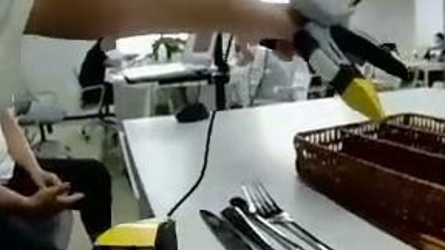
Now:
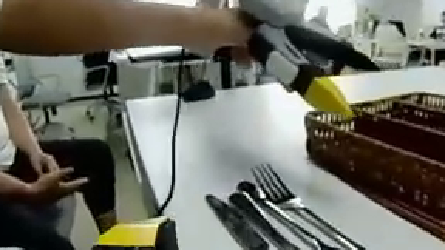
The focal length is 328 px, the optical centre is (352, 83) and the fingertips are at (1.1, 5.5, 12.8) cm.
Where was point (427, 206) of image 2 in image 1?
[406, 219]
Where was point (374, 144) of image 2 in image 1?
[359, 163]
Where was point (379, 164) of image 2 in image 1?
[363, 181]
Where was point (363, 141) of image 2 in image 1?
[349, 160]
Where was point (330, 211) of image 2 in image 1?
[315, 225]
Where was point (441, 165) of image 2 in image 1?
[420, 182]
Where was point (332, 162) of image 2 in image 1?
[320, 180]
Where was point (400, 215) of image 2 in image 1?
[381, 228]
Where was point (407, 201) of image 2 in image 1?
[388, 215]
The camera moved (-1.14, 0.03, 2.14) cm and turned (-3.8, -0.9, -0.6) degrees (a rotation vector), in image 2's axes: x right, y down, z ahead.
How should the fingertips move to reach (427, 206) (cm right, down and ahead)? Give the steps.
Match in image 1: (406, 219)
Lens distortion: too large to triangulate
Depth by eye ≈ 26.8 cm
Right of the camera ≈ 6.5 cm
Down from the camera ≈ 10.8 cm
From the fingertips = (right, down, depth) − fingertips = (6.5, 10.8, 26.8) − (1.1, 5.5, 12.8) = (5.4, 5.3, 14.0) cm
Between the fingers? no
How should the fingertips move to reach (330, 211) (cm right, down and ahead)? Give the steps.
Match in image 1: (315, 225)
Lens distortion: too large to triangulate
Depth by eye ≈ 27.5 cm
Right of the camera ≈ -2.0 cm
Down from the camera ≈ 11.5 cm
From the fingertips = (right, down, depth) − fingertips = (-2.0, 11.5, 27.5) − (1.1, 5.5, 12.8) = (-3.1, 6.0, 14.7) cm
Between the fingers? no
